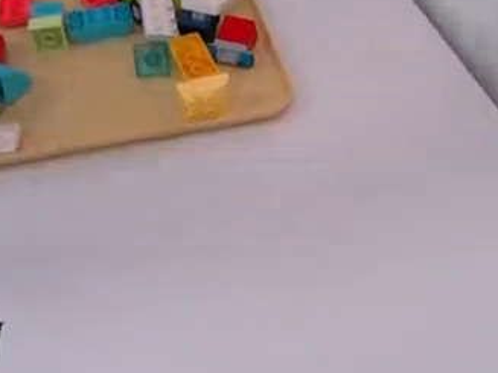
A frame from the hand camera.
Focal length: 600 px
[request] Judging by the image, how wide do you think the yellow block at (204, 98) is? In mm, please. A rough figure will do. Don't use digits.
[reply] forty-two millimetres
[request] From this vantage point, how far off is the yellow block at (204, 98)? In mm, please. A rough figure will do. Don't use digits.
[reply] five hundred twenty-eight millimetres
